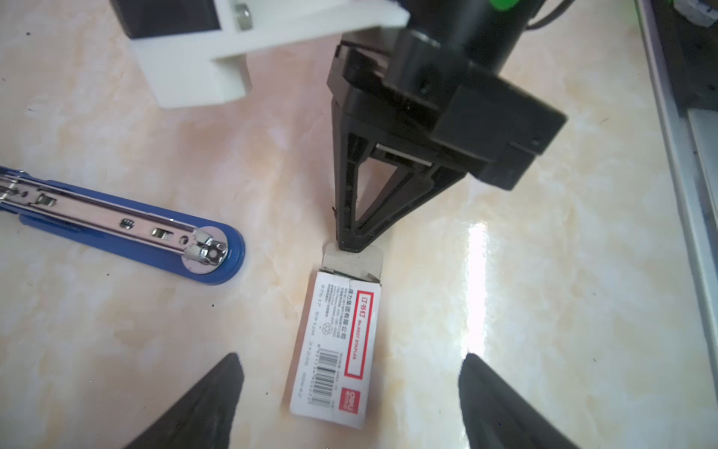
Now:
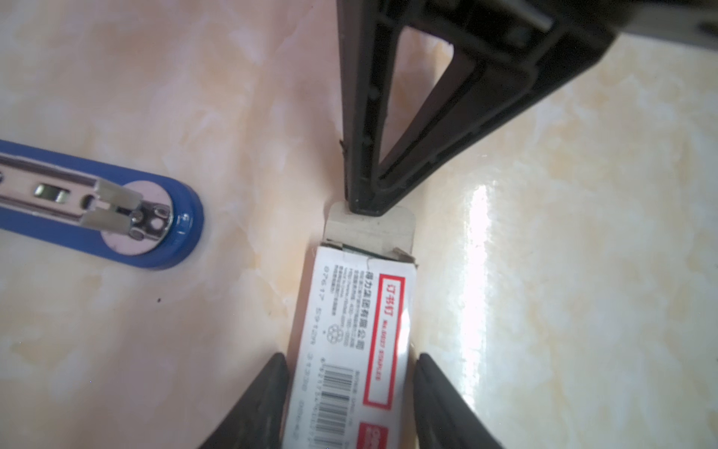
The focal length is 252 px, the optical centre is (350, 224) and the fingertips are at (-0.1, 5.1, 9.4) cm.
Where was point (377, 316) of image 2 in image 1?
[355, 317]
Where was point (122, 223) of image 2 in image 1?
[198, 254]
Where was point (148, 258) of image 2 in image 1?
[208, 277]
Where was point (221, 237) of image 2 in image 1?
[256, 264]
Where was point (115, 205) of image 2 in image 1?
[197, 242]
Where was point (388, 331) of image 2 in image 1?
[361, 327]
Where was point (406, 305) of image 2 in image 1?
[374, 310]
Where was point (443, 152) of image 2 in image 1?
[394, 215]
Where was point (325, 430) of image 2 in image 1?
[319, 392]
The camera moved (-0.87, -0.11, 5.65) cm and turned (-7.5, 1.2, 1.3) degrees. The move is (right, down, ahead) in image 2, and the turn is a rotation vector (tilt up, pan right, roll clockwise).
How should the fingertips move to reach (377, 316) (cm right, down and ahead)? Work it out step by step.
Same point in image 1: (355, 317)
Lens distortion: small, but non-square pixels can throw off triangulation
Estimated depth: about 9.5 cm
Right of the camera: about 1.0 cm
Down from the camera: about 3.3 cm
From the fingertips = (right, down, depth) - fingertips = (1.0, 3.3, 9.5) - (-0.1, 5.1, 9.4) = (1.1, -1.8, 0.1) cm
Would the fingertips close on that exact spot? maybe
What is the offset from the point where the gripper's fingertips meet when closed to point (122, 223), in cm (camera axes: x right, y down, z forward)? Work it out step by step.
Same point in image 1: (198, 254)
Lens distortion: small
Without the rotation = (198, 254) rotated by (7.5, -1.2, -1.3) degrees = (192, 225)
Shift in x = 192 - 122 = 70 px
Pixels from centre = 192 - 350 = -158 px
Depth = (focal length * move right - pixels from centre * move ahead) / shift = (252 * (-0.87) - (-158) * 5.65) / 70 = (-219.24 - (-892.7)) / 70 = 673.46 / 70 = 9.6 cm
Right of the camera = (x - centre x) * depth / focal length = (122 - 350) * 9.6 / 252 = -8.7 cm
Down from the camera = (y - centre y) * depth / focal length = (223 - 224) * 9.6 / 252 = 0.0 cm
From the fingertips = (right, down, depth) - fingertips = (-8.7, 0.0, 9.6) - (-0.1, 5.1, 9.4) = (-8.6, -5.1, 0.2) cm
Would the fingertips close on that exact spot? no
